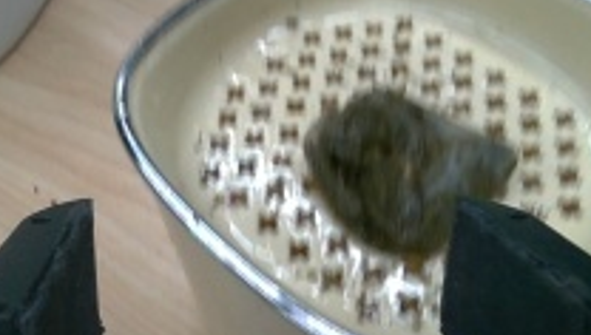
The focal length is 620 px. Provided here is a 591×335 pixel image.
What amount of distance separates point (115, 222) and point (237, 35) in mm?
132

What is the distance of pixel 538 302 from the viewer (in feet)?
0.262

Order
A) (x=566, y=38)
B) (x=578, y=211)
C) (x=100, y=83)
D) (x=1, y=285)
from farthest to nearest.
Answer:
(x=100, y=83), (x=566, y=38), (x=578, y=211), (x=1, y=285)

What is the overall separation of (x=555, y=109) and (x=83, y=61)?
0.262m

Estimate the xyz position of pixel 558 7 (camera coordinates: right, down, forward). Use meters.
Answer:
(0.081, -0.050, 0.208)

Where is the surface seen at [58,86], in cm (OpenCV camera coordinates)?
(-13.8, -4.7, 34.6)

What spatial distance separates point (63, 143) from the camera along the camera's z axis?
0.323 metres

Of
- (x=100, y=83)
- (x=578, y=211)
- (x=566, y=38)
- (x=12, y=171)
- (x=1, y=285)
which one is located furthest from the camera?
(x=100, y=83)

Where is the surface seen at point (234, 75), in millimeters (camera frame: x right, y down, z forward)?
(-21, -31, 208)

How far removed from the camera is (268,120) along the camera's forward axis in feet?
0.650

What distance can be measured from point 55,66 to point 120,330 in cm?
17.4

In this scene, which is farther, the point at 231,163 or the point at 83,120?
the point at 83,120

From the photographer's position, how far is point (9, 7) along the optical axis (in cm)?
34.5

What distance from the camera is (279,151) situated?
0.192m

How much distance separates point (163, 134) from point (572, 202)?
0.389 ft

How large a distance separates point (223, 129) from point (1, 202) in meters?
0.167

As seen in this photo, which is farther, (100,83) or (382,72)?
(100,83)

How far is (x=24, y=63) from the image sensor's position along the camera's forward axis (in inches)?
14.01

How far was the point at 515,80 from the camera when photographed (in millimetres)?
212

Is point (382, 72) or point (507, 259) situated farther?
point (382, 72)

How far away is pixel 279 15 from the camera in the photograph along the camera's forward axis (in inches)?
8.54

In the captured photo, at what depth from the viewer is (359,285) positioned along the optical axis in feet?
0.554
